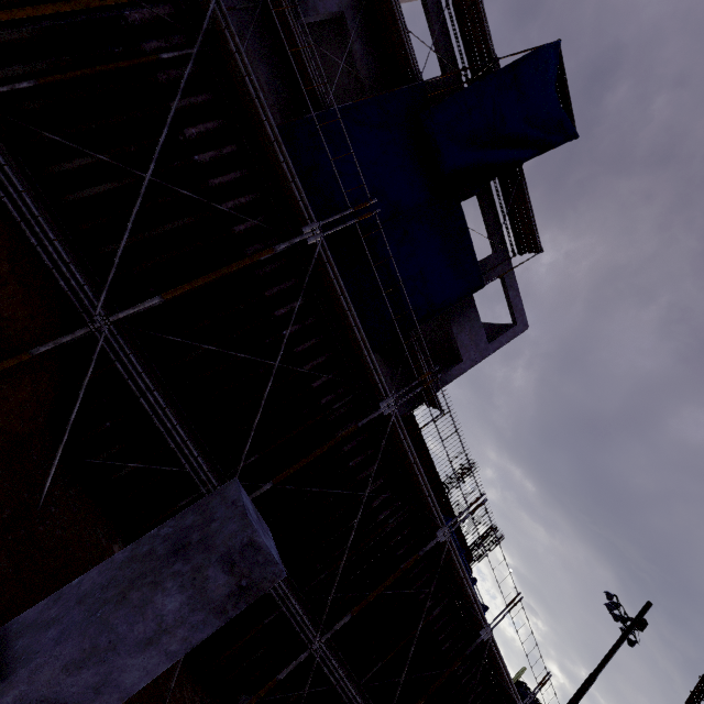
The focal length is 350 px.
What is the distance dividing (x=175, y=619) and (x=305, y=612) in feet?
25.4

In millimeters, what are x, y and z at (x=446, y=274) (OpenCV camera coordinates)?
(3776, -3114, 14133)

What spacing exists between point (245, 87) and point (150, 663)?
8.11 m

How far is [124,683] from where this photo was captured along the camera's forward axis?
2.21 m

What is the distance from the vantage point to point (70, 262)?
5227 mm

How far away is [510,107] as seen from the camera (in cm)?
1418

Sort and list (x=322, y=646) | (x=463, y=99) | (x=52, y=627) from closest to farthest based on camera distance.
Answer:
(x=52, y=627) < (x=322, y=646) < (x=463, y=99)

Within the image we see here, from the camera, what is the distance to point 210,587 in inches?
93.1

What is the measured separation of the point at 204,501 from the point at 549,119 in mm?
19464

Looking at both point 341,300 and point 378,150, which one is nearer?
point 341,300

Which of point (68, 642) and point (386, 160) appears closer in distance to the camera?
point (68, 642)

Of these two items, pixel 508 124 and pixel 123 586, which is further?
pixel 508 124

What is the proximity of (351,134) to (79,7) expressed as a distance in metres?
8.20

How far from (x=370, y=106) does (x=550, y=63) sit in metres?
9.11

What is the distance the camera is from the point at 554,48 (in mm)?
15016

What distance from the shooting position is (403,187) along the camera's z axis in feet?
42.2

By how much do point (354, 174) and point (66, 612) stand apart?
12572 mm

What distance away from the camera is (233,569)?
2.42 m

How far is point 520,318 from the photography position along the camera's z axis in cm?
1870

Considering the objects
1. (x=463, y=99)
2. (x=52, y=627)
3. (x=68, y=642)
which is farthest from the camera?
(x=463, y=99)

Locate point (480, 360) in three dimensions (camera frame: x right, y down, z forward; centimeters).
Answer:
(648, 42, 1781)

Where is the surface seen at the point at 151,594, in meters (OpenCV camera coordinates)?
(-1.26, 1.52, 2.21)

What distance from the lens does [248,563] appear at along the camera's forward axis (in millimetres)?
2457
